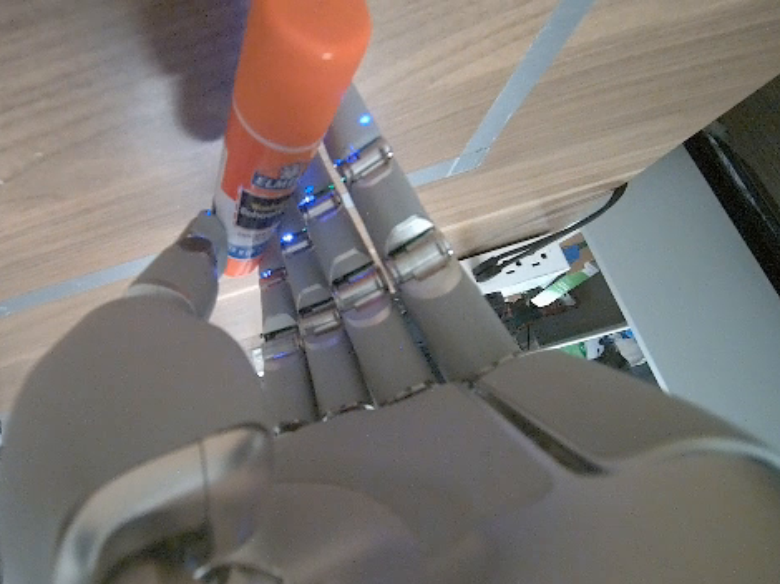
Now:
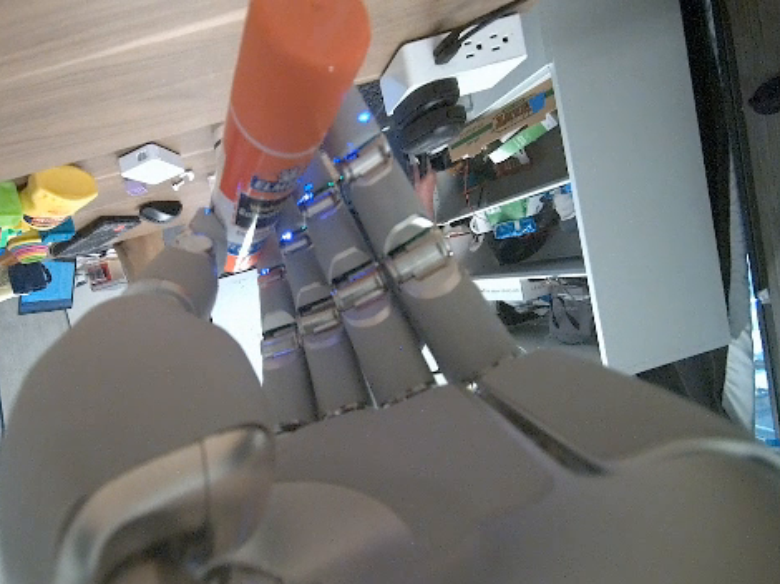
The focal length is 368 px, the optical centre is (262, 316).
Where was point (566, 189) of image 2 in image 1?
[626, 333]
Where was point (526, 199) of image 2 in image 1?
[582, 341]
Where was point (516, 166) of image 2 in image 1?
[561, 305]
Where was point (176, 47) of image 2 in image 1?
[230, 300]
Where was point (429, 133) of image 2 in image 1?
hidden
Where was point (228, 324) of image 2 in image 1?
hidden
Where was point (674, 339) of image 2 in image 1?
out of view
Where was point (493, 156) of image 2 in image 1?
[534, 300]
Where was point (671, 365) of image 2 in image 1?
out of view
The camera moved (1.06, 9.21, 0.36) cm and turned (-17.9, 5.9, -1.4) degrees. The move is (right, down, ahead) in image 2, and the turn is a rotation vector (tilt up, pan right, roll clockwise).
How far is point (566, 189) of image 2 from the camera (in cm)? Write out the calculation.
Same point in image 1: (626, 333)
Lens distortion: small, but non-square pixels can throw off triangulation
Depth ≈ 130.4 cm
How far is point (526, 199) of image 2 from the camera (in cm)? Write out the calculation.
Same point in image 1: (582, 341)
Lens distortion: small, but non-square pixels can throw off triangulation
Depth ≈ 147.3 cm
